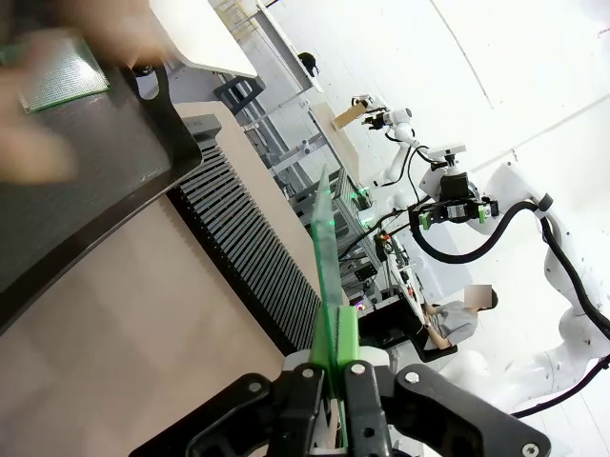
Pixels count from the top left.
Q: which one is more distant point (436, 74) or point (323, 408)
A: Point (436, 74) is the more distant one.
Q: Please tell me the depth of point (477, 26) as seen from the camera.
A: Close to 3.15 m.
Q: What's the 3D distance point (576, 195) to point (436, 74)?
A: Somewhere around 2.57 m.
Q: Need the farther of point (345, 243) and point (278, 49) from the camera.
A: Point (278, 49), I'd say.
Q: Where along the depth axis is point (576, 195), counting from the camera?
A: Maybe 3.67 m.
Q: I'd like the distance from the camera to point (577, 132).
A: Around 3.36 m.
Q: how far away is point (577, 132) from point (323, 408)
A: ~5.00 m
